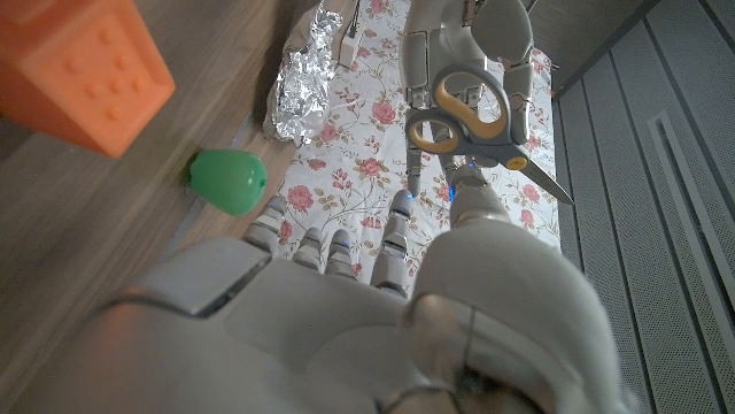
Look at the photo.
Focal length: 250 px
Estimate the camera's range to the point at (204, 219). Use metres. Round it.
0.34
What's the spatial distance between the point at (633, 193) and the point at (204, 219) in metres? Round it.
1.89
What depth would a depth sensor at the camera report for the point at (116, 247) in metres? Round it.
0.22
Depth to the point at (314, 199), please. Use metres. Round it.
0.66
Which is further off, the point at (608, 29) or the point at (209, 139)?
point at (608, 29)
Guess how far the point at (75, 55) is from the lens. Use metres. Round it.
0.11
